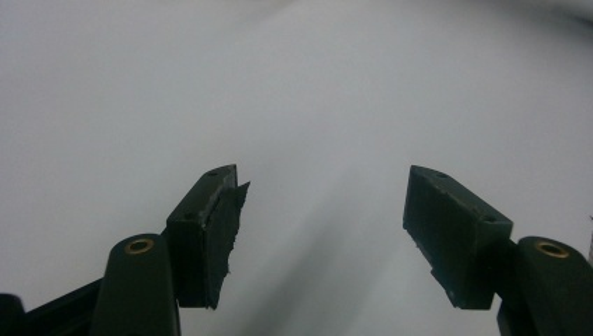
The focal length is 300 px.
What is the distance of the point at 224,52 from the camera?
239mm

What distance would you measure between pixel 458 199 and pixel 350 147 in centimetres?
12.3

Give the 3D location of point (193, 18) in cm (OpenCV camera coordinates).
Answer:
(-8.9, -12.8, 25.9)

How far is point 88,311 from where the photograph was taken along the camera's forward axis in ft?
0.199

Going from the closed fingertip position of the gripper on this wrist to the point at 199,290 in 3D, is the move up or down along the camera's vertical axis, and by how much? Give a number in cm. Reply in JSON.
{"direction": "down", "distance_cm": 2.1}

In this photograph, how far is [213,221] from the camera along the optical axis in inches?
2.96

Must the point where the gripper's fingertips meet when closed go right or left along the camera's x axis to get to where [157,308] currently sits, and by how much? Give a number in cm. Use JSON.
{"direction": "left", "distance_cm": 3.3}

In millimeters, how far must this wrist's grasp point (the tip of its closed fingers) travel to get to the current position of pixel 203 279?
56

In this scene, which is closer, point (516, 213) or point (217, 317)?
point (217, 317)

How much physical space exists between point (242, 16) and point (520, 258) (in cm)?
27.3

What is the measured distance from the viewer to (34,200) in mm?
160

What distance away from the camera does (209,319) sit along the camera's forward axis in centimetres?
13.7

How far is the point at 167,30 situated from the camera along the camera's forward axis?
247 mm

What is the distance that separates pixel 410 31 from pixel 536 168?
0.159m

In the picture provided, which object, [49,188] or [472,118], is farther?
[472,118]

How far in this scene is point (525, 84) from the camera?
25.4cm

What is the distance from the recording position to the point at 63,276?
14.1cm

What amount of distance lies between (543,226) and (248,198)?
177 millimetres

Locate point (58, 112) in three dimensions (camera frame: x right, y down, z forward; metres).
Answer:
(-0.152, -0.035, 0.192)

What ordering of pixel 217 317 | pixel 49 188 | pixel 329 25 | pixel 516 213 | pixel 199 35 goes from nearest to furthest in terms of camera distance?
1. pixel 217 317
2. pixel 49 188
3. pixel 516 213
4. pixel 199 35
5. pixel 329 25

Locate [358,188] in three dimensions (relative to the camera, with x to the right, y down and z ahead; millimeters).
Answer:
(37, 12, 183)

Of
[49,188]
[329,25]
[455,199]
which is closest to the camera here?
[455,199]

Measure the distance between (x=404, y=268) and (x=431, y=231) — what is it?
3.19 inches

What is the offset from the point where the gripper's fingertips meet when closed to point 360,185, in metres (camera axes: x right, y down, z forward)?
(0.029, 0.003, 0.071)

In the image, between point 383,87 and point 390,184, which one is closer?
point 390,184

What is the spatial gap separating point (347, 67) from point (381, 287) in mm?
167

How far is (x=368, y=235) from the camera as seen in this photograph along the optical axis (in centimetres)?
16.7
